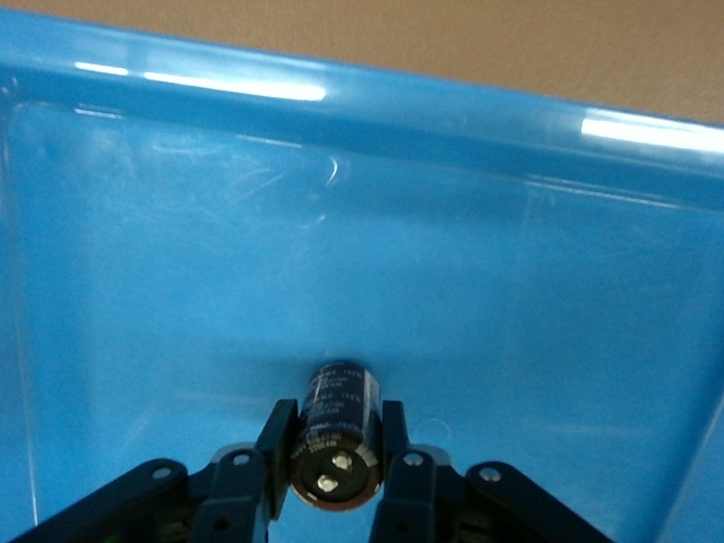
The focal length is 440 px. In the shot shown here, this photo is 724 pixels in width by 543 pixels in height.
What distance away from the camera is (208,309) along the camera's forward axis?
17.0 cm

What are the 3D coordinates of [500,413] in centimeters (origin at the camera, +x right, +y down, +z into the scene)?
(5.6, 5.7, 18.2)

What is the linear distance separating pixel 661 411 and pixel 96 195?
23.8 centimetres

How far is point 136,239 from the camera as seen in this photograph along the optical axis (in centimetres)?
16.2

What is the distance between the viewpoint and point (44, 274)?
0.543 ft

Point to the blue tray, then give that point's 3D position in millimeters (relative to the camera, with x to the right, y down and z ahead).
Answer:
[339, 226], at (-9, -18, 160)

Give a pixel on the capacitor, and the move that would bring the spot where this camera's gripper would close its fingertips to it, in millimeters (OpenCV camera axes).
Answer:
(337, 421), offset (2, -18, -30)

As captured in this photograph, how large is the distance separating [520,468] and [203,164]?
0.18 m

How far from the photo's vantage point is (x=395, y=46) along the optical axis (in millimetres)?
144

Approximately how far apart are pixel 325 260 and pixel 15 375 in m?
0.13

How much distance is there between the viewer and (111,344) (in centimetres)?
17.4

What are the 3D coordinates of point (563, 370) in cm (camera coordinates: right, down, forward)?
(8.0, 3.8, 17.6)

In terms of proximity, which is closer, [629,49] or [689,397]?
[629,49]

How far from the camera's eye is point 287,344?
0.17 metres

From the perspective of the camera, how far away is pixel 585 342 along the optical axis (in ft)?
0.57

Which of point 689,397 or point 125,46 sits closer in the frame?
point 125,46

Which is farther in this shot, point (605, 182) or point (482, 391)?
point (482, 391)

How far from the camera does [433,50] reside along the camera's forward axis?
14.5cm

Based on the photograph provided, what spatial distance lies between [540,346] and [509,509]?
0.290 feet
